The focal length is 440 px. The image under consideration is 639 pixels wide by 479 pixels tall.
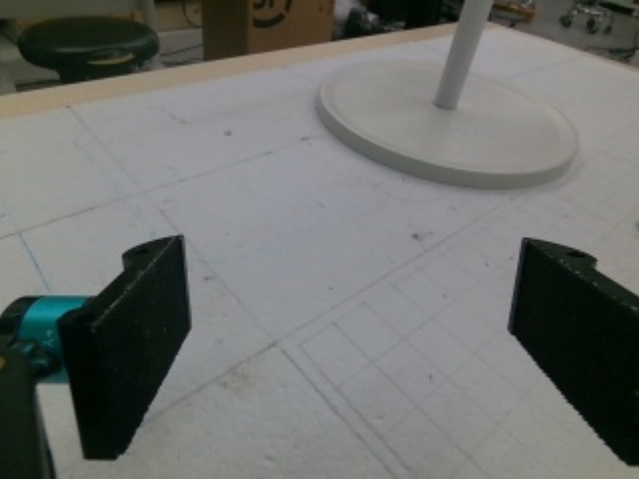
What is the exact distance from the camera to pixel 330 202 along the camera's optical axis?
255 millimetres

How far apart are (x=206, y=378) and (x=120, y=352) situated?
0.10 meters

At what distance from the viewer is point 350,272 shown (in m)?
0.21

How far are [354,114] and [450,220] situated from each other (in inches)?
4.70

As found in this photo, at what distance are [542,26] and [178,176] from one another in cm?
393.3

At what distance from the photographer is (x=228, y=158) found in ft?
0.92

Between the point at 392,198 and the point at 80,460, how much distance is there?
0.20 meters

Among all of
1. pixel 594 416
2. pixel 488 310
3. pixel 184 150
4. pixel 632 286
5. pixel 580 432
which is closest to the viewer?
pixel 594 416

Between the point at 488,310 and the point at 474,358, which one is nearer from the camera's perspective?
the point at 474,358

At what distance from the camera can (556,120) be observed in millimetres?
362

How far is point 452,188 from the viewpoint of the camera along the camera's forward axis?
0.28 meters

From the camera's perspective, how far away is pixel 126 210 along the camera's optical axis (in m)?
0.23

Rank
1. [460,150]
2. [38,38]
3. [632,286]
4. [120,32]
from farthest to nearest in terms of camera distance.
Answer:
1. [120,32]
2. [38,38]
3. [460,150]
4. [632,286]

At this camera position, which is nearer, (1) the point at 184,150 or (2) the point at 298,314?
(2) the point at 298,314

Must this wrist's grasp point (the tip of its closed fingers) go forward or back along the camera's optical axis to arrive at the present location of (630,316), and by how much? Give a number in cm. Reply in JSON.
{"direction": "back", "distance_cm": 4.4}

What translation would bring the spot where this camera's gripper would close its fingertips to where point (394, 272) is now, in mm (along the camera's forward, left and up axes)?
(103, -31, -9)

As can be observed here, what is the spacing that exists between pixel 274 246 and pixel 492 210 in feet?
0.46

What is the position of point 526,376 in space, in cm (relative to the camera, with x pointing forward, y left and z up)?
(17.9, -8.4, -5.6)

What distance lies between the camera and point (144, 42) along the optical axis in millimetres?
1016

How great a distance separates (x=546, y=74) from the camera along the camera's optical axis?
0.49 m

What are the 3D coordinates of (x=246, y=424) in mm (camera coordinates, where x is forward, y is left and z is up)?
(149, 25, -64)

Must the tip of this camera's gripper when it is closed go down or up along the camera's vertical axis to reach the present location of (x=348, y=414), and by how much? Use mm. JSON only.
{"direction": "down", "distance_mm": 56}

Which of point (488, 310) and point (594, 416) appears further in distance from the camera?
point (488, 310)

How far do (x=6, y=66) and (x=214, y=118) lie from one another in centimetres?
198.3

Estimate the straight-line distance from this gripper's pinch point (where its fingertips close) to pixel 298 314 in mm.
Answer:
81

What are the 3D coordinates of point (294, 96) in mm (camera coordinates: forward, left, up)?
(366, 21, 121)

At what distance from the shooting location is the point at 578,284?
82 mm
